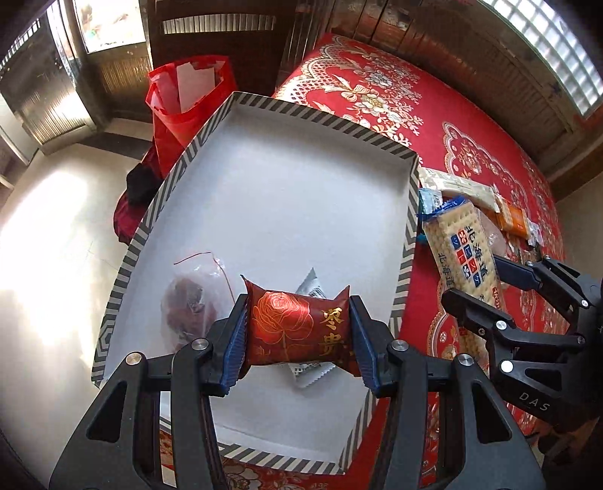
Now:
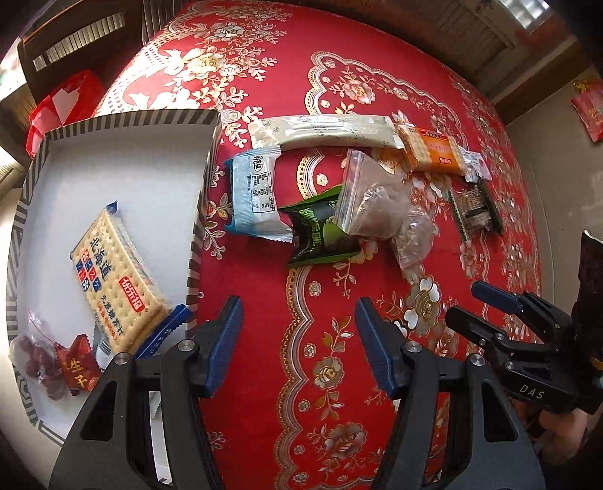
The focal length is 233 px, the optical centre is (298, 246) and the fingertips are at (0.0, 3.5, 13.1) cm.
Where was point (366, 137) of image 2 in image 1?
[483, 199]
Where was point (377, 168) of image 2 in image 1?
[490, 223]
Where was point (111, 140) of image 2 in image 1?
[303, 131]
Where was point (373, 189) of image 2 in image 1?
[493, 235]
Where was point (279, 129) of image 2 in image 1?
[438, 179]
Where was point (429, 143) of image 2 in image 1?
[512, 212]
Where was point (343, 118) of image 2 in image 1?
[469, 183]
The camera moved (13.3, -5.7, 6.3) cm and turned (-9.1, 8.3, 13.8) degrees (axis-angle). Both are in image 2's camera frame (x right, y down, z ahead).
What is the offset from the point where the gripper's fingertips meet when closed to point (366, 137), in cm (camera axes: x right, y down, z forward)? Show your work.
In image 1: (483, 199)
Lens distortion: too large to triangulate
Depth by eye ≈ 20.8 cm
Right of the camera ≈ 6.8 cm
Down from the camera ≈ -10.9 cm
Offset = (right, down, depth) - fingertips = (6.8, -10.9, 20.8) - (0.0, 3.5, 13.1) = (6.8, -14.4, 7.7) cm
Would the fingertips close on that exact spot? no
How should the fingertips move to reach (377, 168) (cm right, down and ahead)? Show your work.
In image 1: (490, 223)
Lens distortion: too large to triangulate
Depth by eye ≈ 19.0 cm
Right of the camera ≈ 7.0 cm
Down from the camera ≈ -6.9 cm
Offset = (right, down, depth) - fingertips = (7.0, -6.9, 19.0) - (0.0, 3.5, 13.1) = (7.0, -10.4, 5.9) cm
Would the fingertips close on that exact spot? no
